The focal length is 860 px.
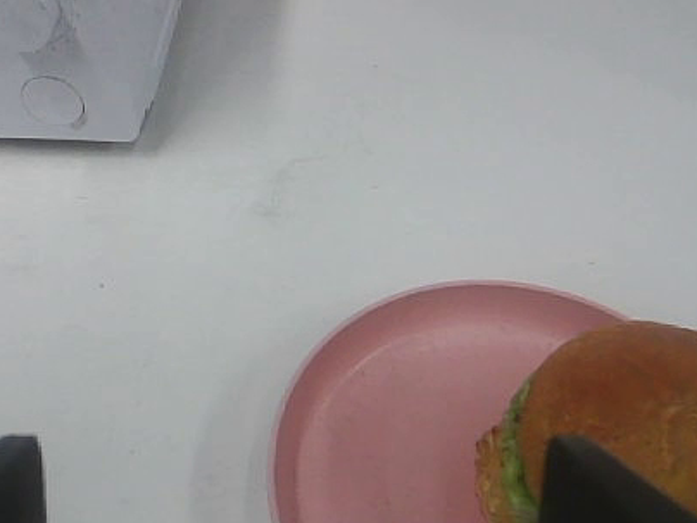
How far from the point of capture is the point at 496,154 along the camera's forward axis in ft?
1.78

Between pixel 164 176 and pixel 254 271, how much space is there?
0.10 meters

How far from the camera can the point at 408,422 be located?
0.40 meters

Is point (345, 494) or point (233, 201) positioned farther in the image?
point (233, 201)

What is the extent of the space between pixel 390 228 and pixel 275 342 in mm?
104

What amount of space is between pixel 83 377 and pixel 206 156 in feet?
0.57

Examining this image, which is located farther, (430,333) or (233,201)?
(233,201)

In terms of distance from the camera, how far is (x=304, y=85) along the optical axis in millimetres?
589

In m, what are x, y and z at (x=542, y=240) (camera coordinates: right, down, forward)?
(0.109, -0.012, 0.493)

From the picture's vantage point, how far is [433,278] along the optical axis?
1.546 feet

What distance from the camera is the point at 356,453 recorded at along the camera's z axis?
38.9 centimetres

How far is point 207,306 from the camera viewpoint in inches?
17.80

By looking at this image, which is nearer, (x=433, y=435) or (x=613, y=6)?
(x=433, y=435)

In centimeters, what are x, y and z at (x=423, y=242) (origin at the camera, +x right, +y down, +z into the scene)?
(4.2, -1.1, 48.9)

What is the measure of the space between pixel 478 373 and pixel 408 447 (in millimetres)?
55

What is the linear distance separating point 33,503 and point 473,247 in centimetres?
39.6

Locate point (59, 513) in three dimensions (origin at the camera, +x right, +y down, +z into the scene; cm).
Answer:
(-12.6, 11.0, 37.1)

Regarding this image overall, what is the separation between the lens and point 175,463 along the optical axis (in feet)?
1.28

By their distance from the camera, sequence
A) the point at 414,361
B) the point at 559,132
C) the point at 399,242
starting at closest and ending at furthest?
1. the point at 414,361
2. the point at 399,242
3. the point at 559,132

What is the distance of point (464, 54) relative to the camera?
61.9cm

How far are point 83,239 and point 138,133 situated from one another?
77 mm

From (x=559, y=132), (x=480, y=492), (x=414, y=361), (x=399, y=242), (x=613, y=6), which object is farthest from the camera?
(x=613, y=6)

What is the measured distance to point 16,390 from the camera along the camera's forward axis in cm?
41.3
